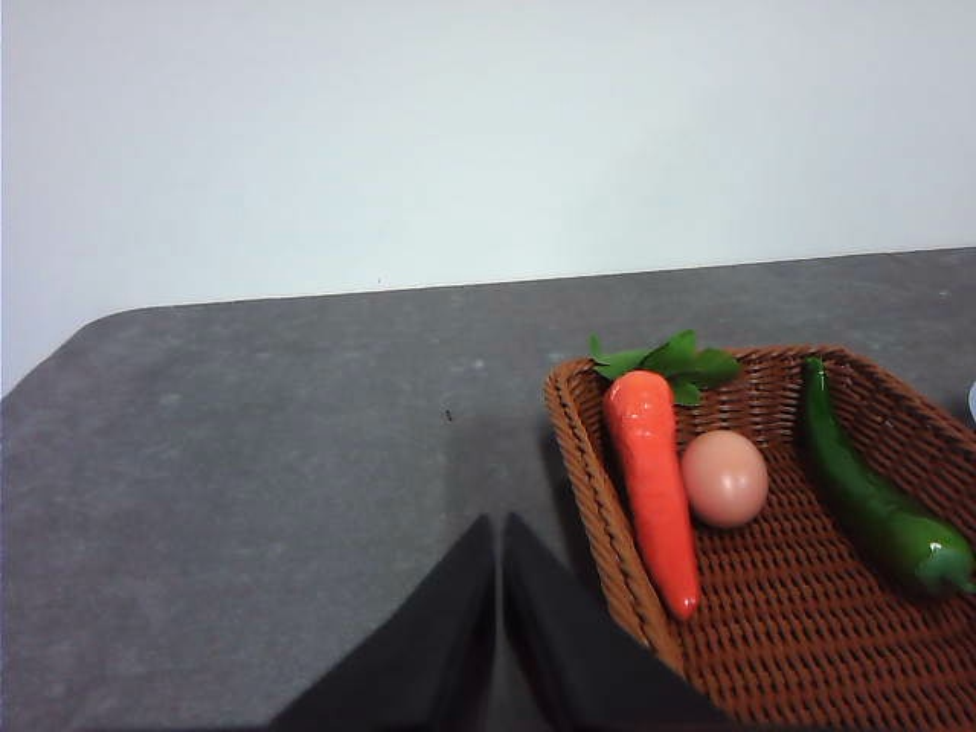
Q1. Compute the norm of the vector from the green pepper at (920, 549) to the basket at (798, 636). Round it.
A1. 6 cm

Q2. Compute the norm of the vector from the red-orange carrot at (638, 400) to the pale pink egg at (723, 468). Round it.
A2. 6 cm

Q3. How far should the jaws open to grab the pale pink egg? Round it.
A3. 4 cm

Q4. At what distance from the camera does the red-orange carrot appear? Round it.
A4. 37 cm

